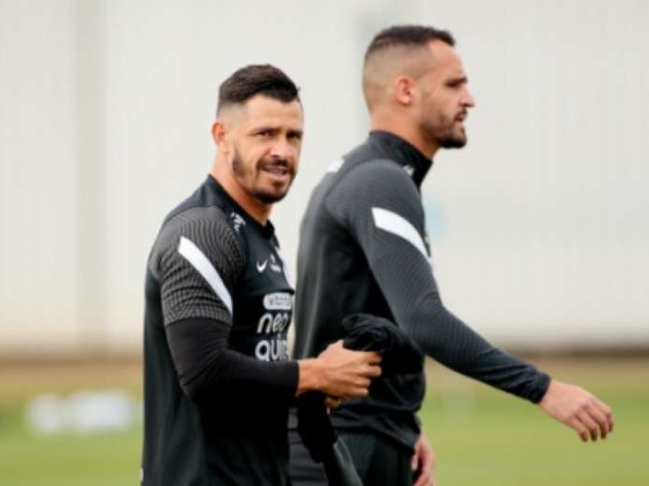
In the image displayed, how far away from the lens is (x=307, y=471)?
1368 cm

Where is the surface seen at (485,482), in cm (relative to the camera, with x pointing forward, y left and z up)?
(3086, -136, -204)

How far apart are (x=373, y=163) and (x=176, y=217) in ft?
9.31

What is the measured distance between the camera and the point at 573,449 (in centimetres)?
3697

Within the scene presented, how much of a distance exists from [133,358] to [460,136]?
38.9m

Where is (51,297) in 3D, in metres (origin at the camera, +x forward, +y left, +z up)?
(53.96, 4.05, -0.80)

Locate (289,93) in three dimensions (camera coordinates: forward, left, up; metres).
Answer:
(11.86, 0.12, 0.49)

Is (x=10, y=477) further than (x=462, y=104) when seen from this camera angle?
Yes

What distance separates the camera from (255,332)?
11484mm

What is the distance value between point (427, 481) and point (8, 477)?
18.4 m

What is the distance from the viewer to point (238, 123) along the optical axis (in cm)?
1174

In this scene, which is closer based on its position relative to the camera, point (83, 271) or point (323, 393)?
point (323, 393)

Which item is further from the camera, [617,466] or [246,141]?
[617,466]

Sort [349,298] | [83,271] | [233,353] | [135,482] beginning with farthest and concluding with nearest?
[83,271], [135,482], [349,298], [233,353]

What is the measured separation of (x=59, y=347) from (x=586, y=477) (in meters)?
23.2

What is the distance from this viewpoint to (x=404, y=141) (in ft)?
48.6

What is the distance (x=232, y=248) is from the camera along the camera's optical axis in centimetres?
1124

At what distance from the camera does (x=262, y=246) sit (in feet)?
38.2

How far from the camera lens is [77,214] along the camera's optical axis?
5502cm

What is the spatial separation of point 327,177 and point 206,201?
286cm

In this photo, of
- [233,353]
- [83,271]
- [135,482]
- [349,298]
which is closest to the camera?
[233,353]

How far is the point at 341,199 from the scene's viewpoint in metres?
14.0

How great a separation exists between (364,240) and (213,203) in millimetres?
2172
